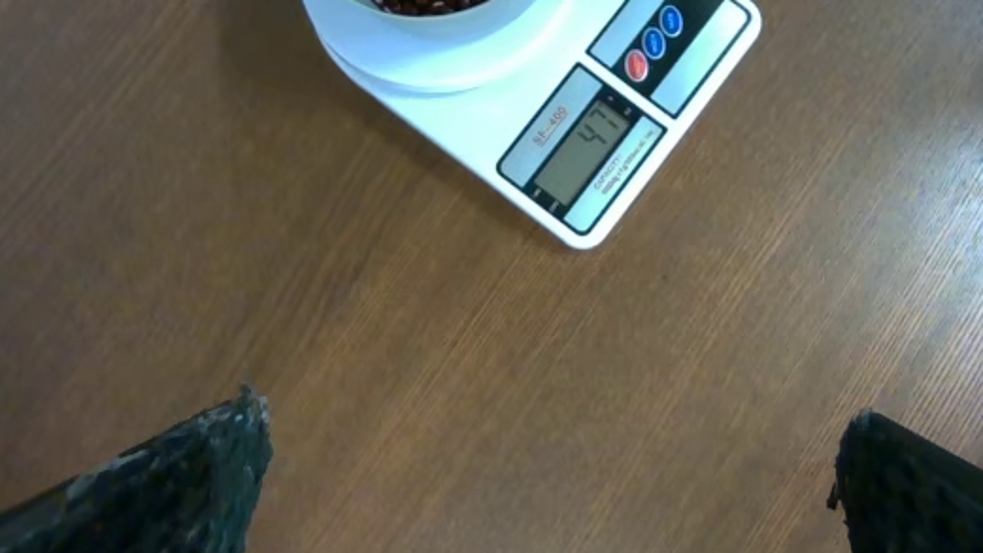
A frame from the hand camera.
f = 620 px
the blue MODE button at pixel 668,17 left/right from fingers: Right: 0.053 m.
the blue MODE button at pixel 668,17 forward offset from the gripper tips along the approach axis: 0.250 m.
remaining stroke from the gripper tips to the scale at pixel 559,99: 0.227 m.
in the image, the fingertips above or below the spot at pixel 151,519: Above.
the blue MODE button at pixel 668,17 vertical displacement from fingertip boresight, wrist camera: Up: 0.030 m.
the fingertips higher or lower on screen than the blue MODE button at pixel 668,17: Lower.
